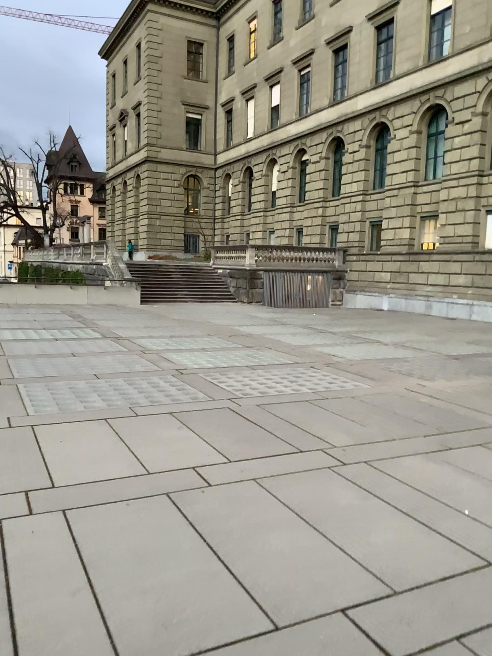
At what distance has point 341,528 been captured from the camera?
12.0 feet

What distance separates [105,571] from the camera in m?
3.00

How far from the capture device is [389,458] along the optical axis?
4.99m

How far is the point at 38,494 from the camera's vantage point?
3920mm

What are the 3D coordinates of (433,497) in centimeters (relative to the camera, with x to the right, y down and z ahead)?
(145, 136, 420)

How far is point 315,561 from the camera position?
3.21m

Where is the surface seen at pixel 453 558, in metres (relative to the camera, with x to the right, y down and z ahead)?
(1.27, 1.45, 3.32)

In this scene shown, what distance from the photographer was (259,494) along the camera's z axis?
4.11 metres

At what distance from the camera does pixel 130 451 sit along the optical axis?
15.7 feet

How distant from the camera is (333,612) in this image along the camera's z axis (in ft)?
8.96

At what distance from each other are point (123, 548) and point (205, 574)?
0.56 meters

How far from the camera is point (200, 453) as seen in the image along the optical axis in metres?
4.88

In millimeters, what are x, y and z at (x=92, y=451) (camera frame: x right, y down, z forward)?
(-1326, 1131, 4723)

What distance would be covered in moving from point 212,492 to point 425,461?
2.07 meters
